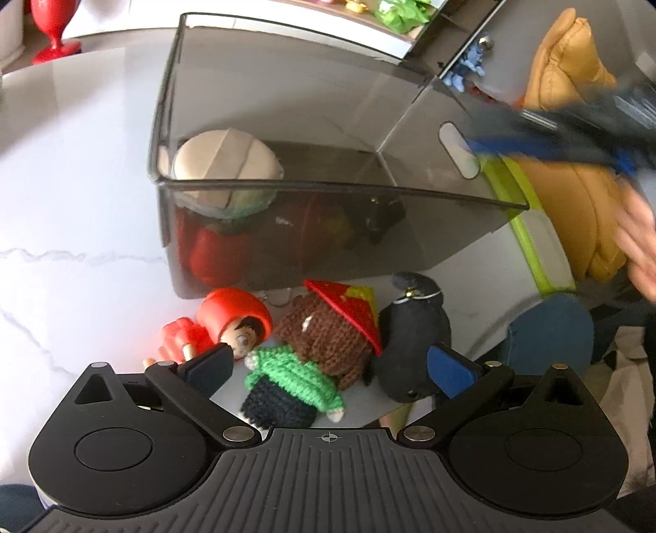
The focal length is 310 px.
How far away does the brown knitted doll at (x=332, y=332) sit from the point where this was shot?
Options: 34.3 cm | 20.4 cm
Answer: 20.4 cm
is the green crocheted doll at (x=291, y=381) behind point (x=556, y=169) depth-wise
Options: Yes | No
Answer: No
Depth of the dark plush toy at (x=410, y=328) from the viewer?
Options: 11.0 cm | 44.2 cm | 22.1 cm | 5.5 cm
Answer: 22.1 cm
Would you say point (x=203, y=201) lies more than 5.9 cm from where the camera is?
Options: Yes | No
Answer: Yes
